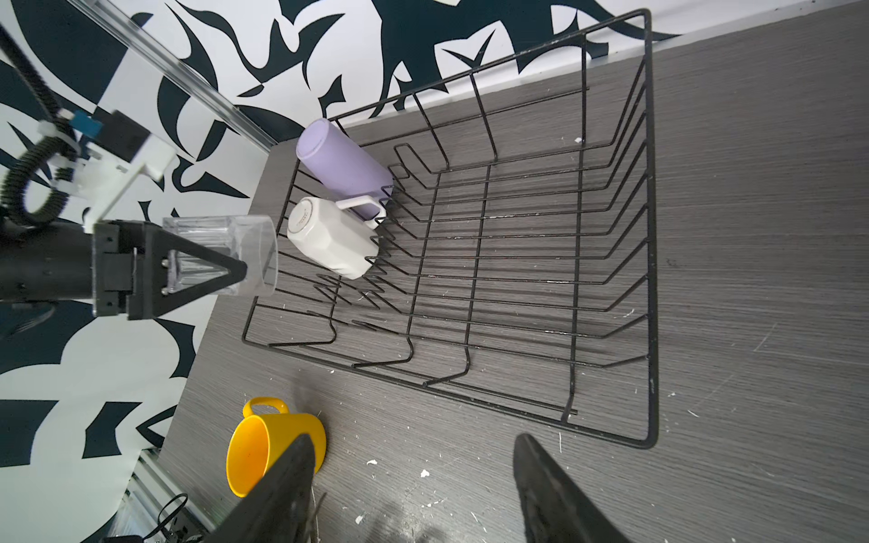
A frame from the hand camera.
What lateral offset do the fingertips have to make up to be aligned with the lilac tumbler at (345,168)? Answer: 99 millimeters left
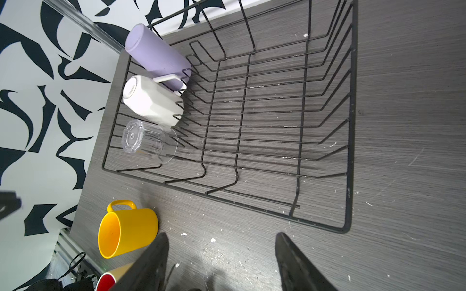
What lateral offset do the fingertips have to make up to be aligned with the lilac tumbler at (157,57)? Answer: 139 millimeters left
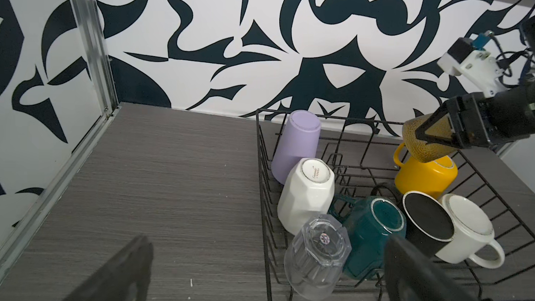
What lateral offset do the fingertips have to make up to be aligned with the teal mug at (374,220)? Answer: 150 millimeters right
